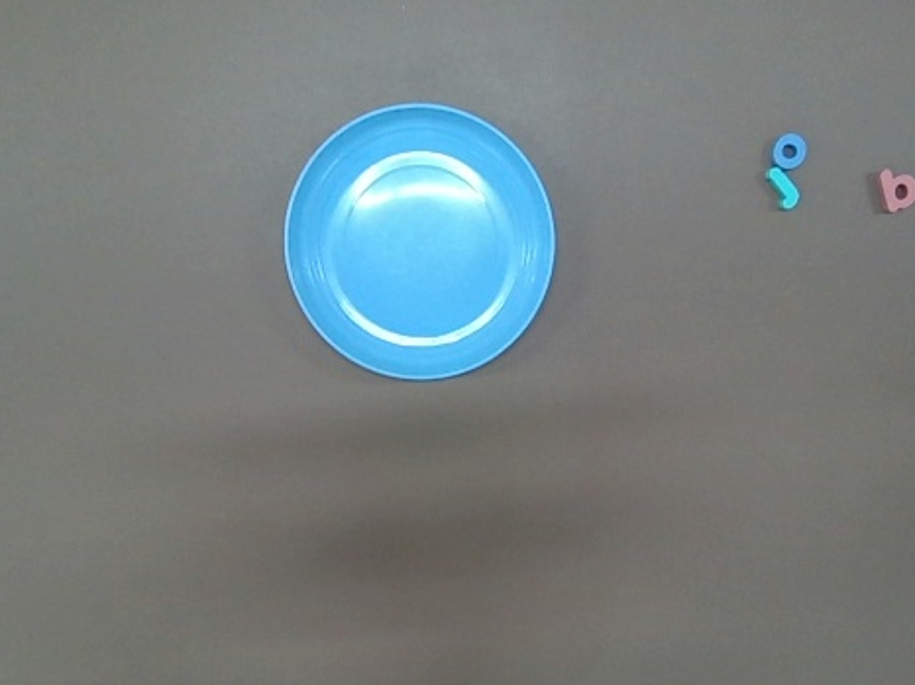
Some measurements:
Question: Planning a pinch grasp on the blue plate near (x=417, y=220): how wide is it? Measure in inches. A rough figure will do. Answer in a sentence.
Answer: From the image, the width of the blue plate near (x=417, y=220) is estimated at 8 in.

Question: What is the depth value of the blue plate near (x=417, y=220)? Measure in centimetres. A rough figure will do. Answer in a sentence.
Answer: The blue plate near (x=417, y=220) is at a depth of 57 cm.

